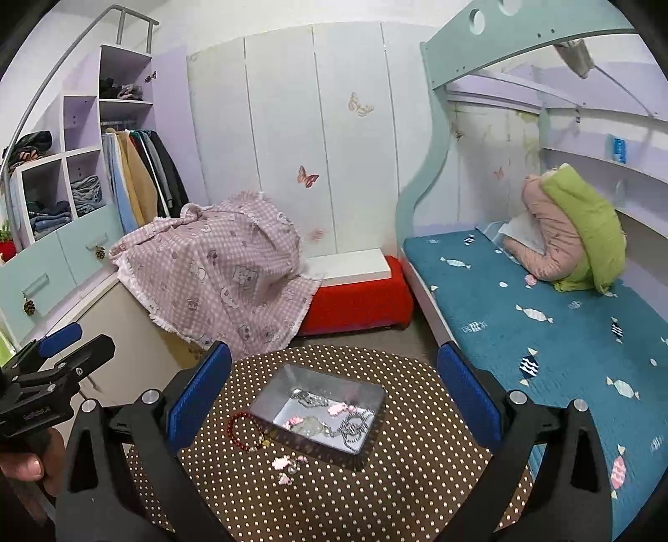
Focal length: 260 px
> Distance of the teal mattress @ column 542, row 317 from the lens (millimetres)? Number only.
733
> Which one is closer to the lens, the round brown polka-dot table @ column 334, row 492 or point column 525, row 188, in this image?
round brown polka-dot table @ column 334, row 492
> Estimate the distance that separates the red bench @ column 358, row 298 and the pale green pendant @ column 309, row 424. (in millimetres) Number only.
1037
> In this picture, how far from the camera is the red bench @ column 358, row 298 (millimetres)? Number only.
1321
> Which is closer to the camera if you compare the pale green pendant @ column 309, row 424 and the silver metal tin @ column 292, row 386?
pale green pendant
